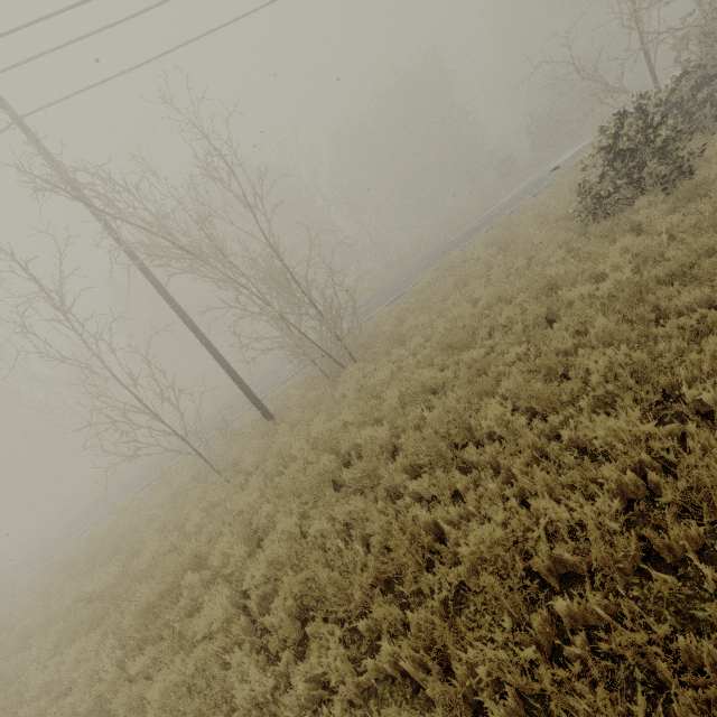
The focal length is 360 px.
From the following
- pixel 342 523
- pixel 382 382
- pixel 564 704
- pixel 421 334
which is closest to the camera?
pixel 564 704

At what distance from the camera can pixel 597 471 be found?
3670 mm

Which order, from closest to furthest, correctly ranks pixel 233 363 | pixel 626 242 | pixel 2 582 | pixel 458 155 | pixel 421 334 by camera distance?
pixel 626 242 → pixel 421 334 → pixel 2 582 → pixel 458 155 → pixel 233 363

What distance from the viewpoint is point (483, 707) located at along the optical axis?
9.71 ft

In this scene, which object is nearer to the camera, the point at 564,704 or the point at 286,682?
the point at 564,704

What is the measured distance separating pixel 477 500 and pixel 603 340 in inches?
115

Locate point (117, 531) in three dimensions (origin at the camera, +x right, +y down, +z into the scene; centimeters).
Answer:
(-837, 600, 1242)

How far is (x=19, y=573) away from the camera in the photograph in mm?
17672

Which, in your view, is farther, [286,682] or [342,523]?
[342,523]

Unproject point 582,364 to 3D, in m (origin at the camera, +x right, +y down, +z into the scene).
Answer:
(3.35, 0.09, 5.38)

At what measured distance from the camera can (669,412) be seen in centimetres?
410

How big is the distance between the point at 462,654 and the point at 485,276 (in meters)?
10.9

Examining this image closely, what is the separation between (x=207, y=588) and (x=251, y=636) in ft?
6.34

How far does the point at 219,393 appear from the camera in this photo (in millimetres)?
30500

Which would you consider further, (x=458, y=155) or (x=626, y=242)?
(x=458, y=155)

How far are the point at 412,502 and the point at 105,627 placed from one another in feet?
23.4

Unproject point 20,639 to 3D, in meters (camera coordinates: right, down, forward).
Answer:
(-8.93, 7.42, 9.48)

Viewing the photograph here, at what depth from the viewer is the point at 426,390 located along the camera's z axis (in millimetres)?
7793

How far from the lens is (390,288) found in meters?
21.3
